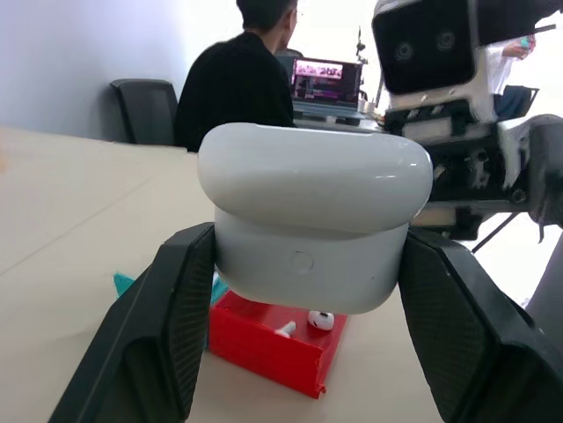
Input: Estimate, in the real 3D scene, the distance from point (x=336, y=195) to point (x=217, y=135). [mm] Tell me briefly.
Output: That's roughly 34 millimetres.
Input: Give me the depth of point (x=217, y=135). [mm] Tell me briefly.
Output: Point (x=217, y=135) sits about 88 millimetres away.
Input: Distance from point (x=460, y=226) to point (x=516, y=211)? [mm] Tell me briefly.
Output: My estimate is 22 millimetres.
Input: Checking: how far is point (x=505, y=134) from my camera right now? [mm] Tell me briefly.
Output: 137 millimetres or so.
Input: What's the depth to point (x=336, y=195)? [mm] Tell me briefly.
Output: Close to 76 millimetres.
